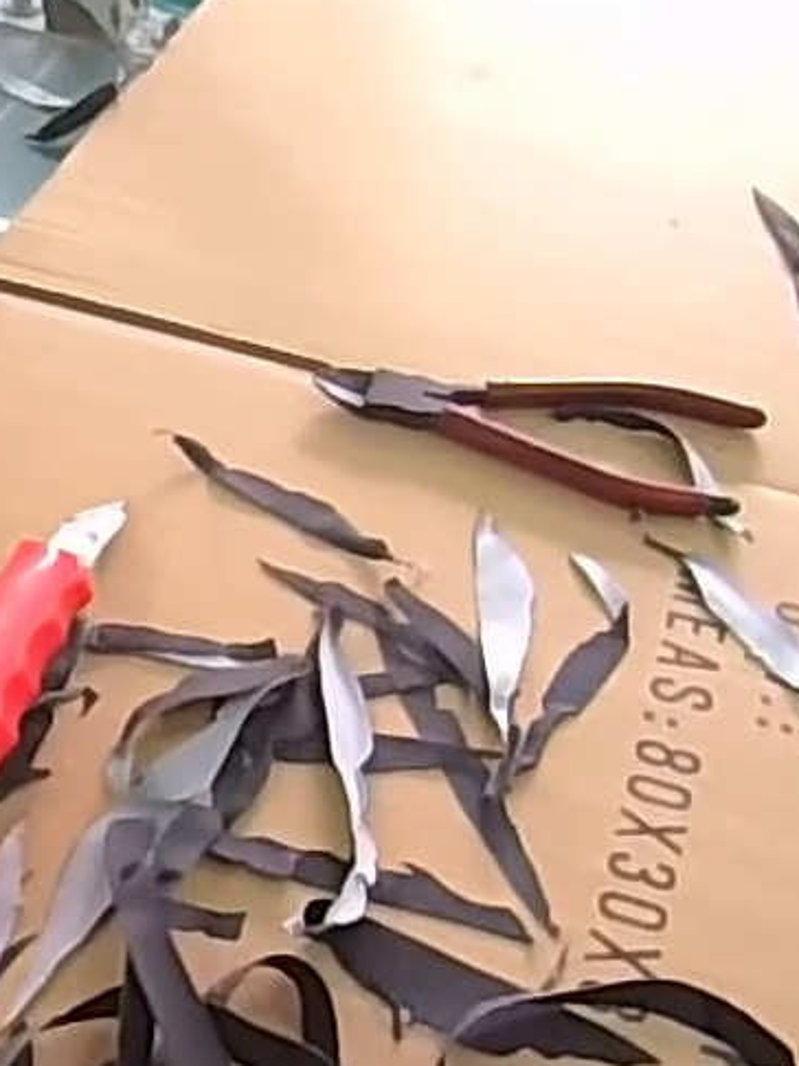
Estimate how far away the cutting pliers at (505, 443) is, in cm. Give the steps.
Edges: (315, 374), (765, 426)
True size across the view: about 16.4 cm
Size in the image = sqrt((765 - 315)^2 + (426 - 374)^2) = 453 px
Focal length: about 1370 px
Depth = focal length * true size / size in the image = 1370 * 16.4 / 453 = 49.6 cm
